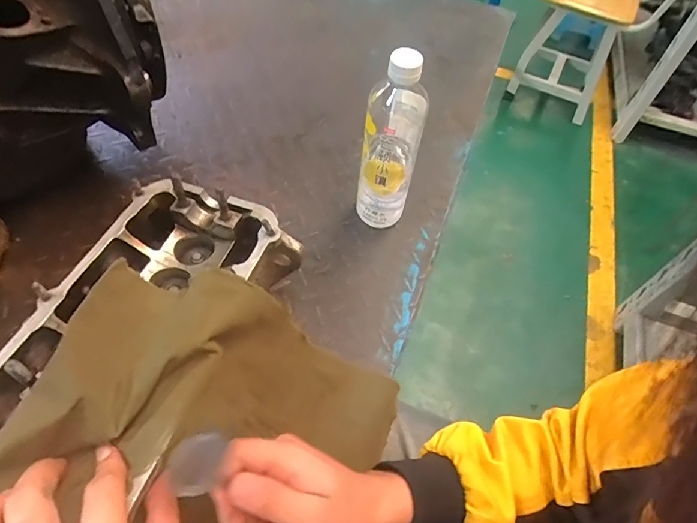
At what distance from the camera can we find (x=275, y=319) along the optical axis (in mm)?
373

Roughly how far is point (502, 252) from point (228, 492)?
52.88 inches

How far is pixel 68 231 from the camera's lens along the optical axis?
0.53 metres

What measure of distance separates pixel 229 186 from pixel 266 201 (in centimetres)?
6.4

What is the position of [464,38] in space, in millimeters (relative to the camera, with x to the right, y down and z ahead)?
(235, -451, 898)

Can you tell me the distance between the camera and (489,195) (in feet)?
5.25

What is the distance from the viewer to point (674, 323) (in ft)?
3.85

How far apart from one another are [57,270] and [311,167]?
340 millimetres

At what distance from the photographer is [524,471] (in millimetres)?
379

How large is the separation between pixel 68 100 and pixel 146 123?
73mm

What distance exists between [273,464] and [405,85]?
0.34 metres

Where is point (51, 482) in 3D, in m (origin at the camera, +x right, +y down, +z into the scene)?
(-0.160, 0.120, 0.240)

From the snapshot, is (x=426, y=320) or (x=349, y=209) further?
(x=426, y=320)

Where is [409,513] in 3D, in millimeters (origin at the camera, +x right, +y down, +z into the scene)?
(45, 186, 328)

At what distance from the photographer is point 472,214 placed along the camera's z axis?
1.55 m

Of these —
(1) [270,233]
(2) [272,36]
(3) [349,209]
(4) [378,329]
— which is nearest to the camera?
(1) [270,233]

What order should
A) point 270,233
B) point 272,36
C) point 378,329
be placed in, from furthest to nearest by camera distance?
1. point 272,36
2. point 378,329
3. point 270,233

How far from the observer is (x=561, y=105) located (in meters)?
1.93

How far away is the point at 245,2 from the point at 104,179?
0.52 m

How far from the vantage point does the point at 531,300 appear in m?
1.34

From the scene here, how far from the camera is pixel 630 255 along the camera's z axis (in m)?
1.57

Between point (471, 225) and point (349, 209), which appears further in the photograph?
point (471, 225)

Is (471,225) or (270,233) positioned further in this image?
(471,225)
